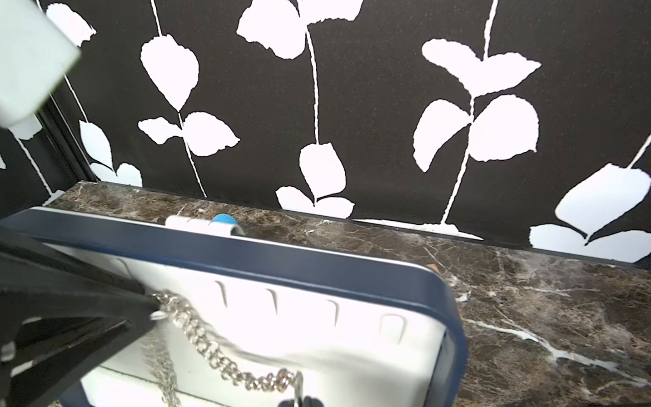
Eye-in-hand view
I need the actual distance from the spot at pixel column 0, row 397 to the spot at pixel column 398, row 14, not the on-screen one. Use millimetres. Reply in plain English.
The direct distance between the spot at pixel column 0, row 397 and the spot at pixel column 398, row 14 works out to 401 millimetres.
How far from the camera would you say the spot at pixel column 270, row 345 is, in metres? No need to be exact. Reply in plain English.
In this image, the depth of the spot at pixel column 270, row 345 is roughly 0.13 metres.
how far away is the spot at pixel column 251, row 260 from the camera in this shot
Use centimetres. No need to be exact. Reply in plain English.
The camera sees the spot at pixel column 251, row 260 at a depth of 11 centimetres.
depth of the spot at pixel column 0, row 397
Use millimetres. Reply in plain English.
Along the camera's viewing axis, the spot at pixel column 0, row 397 is 75 millimetres out.
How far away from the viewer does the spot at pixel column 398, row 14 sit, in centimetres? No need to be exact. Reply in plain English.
Along the camera's viewing axis, the spot at pixel column 398, row 14 is 35 centimetres out.
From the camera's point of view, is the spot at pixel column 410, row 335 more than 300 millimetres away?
No.
